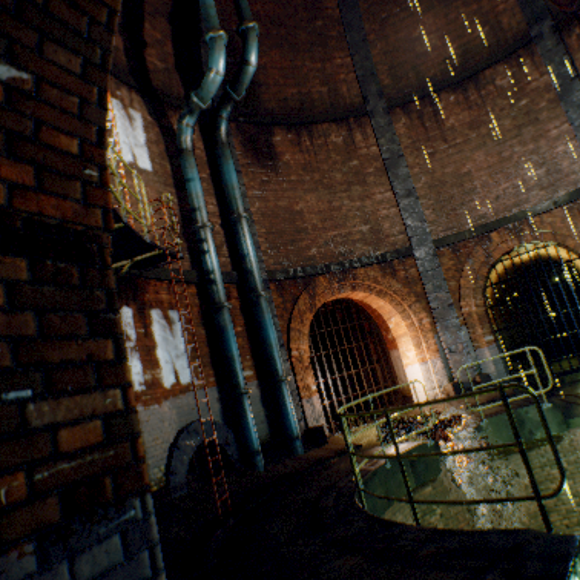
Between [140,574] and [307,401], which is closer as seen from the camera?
[140,574]

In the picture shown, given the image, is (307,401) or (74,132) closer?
(74,132)

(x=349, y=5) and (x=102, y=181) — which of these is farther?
(x=349, y=5)

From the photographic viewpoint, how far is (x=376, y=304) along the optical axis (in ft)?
49.6

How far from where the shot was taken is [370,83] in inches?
624

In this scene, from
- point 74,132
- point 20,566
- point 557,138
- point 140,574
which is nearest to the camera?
point 20,566

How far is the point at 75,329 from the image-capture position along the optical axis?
71.1 inches

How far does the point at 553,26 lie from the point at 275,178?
920 cm

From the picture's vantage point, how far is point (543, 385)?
14.7m

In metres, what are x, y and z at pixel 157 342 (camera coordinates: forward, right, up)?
(10.18, -2.61, -1.03)

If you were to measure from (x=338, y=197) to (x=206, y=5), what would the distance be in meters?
6.39

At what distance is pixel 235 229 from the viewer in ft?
42.1

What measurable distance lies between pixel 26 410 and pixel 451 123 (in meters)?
16.0

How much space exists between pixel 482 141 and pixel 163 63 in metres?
9.70

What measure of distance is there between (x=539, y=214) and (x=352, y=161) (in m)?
5.93

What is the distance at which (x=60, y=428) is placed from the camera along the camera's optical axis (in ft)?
5.39

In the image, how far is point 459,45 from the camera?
1513cm

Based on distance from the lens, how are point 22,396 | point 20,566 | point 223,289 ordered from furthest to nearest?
point 223,289
point 22,396
point 20,566

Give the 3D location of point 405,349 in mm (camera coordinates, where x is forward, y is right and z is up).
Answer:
(14841, 3575, -1777)

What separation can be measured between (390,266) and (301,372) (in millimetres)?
4397

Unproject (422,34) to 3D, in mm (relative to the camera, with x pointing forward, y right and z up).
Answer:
(15540, 4441, 8517)

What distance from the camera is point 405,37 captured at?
15729mm

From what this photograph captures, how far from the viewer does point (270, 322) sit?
12.3 metres
